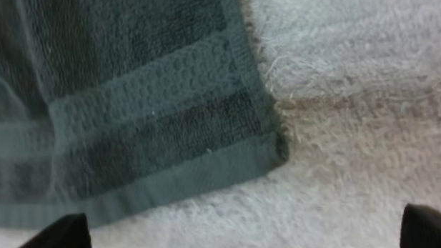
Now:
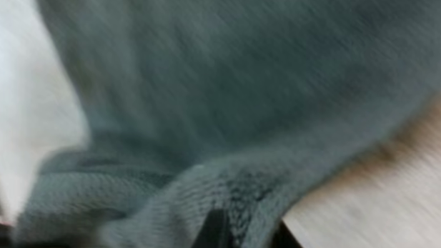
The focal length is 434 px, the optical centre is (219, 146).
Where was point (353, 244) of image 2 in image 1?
out of view
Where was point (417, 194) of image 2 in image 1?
[209, 242]
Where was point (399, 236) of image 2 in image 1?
out of view
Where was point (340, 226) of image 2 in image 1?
out of view
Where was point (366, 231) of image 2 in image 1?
out of view
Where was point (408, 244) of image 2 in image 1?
out of view
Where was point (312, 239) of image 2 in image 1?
out of view
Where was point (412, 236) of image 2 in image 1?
out of view
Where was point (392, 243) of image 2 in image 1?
out of view
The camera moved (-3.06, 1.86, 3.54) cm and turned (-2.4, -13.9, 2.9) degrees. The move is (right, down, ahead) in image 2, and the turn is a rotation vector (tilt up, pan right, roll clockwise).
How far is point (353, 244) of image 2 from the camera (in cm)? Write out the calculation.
Same point in image 1: out of view, so can't triangulate
Estimated depth ≈ 20.7 cm
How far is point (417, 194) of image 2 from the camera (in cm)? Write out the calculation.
Same point in image 1: (209, 242)
Lens distortion: small
Without the rotation = (209, 242) rotated by (2.4, 13.9, -2.9) degrees = (320, 223)
Disparity in x = 320 - 417 = -97 px
Pixels from centre = 320 - 219 = 101 px
Depth = (focal length * move right - pixels from centre * move ahead) / disparity = (434 * (-3.06) - 101 * 3.54) / (-97) = (-1328.04 - 357.54) / (-97) = -1685.58 / (-97) = 17.4 cm
